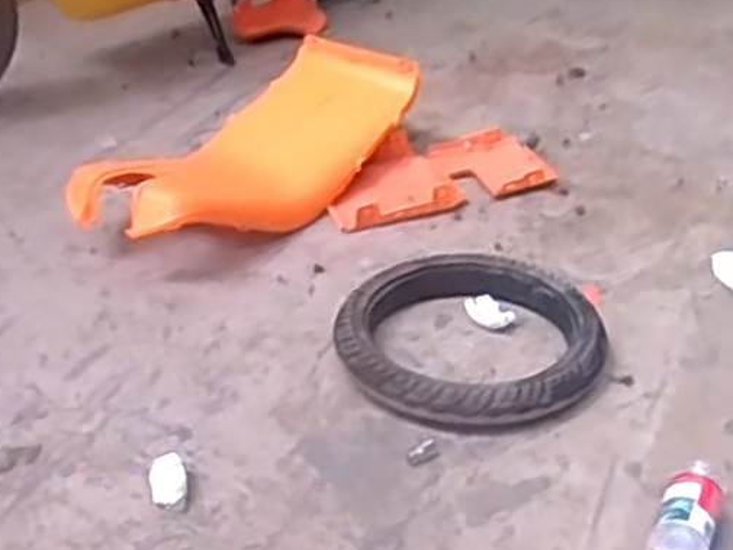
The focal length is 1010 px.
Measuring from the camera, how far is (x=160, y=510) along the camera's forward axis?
1.169m

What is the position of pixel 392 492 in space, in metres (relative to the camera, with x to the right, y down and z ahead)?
(0.032, 0.268, 1.214)

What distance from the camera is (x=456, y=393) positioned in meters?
1.285

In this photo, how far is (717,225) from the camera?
1.760 meters

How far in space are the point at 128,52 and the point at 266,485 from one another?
1.563 metres

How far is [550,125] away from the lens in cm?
210.8

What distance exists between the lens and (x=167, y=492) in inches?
46.64

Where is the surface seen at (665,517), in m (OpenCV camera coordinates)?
(0.342, 0.277, 1.126)

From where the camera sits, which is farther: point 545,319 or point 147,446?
point 545,319

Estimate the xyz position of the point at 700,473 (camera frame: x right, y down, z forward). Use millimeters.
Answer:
(392, 234, 1165)

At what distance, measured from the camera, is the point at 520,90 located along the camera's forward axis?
86.55 inches

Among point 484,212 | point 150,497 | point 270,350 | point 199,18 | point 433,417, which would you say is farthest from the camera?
point 199,18

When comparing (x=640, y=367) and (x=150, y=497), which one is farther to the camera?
(x=640, y=367)

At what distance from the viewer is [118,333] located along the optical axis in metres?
1.500

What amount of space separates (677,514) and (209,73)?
156.8cm

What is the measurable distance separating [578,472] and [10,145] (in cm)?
134.6

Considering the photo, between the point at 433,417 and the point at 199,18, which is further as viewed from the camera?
the point at 199,18

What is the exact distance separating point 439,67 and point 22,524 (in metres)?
1.461

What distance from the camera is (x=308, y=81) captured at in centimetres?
186.3

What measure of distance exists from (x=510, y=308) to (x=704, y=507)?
472 mm

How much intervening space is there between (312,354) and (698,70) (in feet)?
4.327

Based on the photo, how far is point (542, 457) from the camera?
4.180 ft

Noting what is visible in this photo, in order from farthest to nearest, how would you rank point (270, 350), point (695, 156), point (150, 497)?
point (695, 156) > point (270, 350) > point (150, 497)
